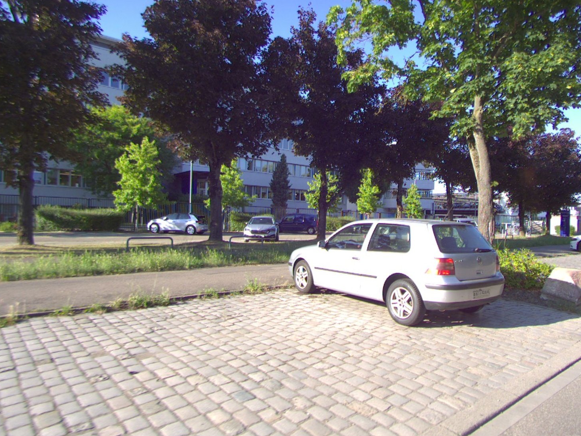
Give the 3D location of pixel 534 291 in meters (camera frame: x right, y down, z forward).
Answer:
(4.82, 1.40, 7.51)

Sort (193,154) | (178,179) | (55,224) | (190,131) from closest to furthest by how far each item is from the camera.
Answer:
(190,131) < (193,154) < (55,224) < (178,179)

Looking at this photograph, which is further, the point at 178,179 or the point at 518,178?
the point at 178,179

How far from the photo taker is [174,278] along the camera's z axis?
7.92 meters

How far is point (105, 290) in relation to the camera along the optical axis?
6643 millimetres

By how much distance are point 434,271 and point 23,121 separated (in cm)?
1386

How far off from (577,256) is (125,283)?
59.8 ft

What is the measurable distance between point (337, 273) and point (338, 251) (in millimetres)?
356

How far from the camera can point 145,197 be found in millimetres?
30353

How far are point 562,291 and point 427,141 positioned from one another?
17.5m

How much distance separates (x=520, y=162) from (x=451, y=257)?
107 ft

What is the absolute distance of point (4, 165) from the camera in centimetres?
1299

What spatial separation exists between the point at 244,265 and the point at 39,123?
856 cm

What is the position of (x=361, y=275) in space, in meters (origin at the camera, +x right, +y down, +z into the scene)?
(1.11, 0.86, 6.12)

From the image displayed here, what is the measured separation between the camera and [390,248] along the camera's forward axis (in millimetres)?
5752

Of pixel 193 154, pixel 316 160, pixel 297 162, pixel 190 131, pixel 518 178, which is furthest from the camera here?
pixel 297 162

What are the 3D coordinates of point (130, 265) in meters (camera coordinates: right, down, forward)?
(-3.48, 1.00, 8.88)

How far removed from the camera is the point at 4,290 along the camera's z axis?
21.4ft

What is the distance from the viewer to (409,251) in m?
5.41

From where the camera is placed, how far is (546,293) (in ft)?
23.9

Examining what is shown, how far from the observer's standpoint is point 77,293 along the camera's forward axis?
6.41 metres

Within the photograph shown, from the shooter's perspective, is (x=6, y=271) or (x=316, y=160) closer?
(x=6, y=271)

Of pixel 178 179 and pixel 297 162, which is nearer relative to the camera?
pixel 178 179
